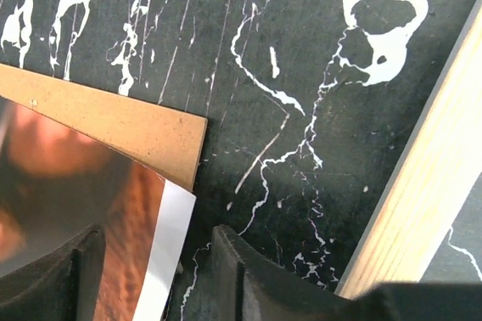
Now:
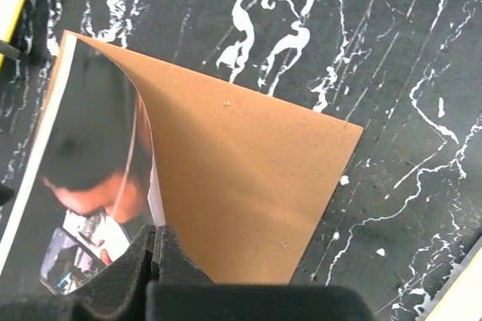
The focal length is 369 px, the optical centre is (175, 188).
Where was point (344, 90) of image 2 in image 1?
[149, 56]
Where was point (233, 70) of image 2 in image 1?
[21, 50]
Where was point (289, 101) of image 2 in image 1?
[90, 84]
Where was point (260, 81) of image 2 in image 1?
[53, 61]
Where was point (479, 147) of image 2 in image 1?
[332, 117]
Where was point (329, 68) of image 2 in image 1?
[126, 26]
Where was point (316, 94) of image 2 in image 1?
[119, 68]
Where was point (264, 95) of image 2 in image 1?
[62, 81]
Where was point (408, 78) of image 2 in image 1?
[225, 23]
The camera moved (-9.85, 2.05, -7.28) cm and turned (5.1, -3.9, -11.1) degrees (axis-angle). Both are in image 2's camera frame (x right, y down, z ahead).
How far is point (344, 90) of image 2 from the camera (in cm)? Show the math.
Same point in image 1: (149, 56)
Lens distortion: small
With the camera's turn undone = (149, 56) rotated by (-5.1, 3.9, 11.1) degrees = (196, 92)
Shift in x = 196 − 344 = -148 px
Pixels from centre = 196 − 175 = 21 px
Depth = (focal length × move right − pixels from centre × move ahead) ÷ shift = (369 × (-9.85) − 21 × (-7.28)) ÷ (-148) = (-3634.65 − (-152.88)) ÷ (-148) = -3481.77 ÷ (-148) = 23.5 cm
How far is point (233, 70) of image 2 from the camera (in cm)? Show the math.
Same point in image 1: (21, 50)
Lens distortion: small
With the camera's turn undone = (21, 50) rotated by (-5.1, 3.9, 11.1) degrees = (78, 66)
Shift in x = 78 − 233 = -155 px
Pixels from centre = 78 − 175 = -97 px
Depth = (focal length × move right − pixels from centre × move ahead) ÷ shift = (369 × (-9.85) − (-97) × (-7.28)) ÷ (-155) = (-3634.65 − 706.16) ÷ (-155) = -4340.81 ÷ (-155) = 28.0 cm
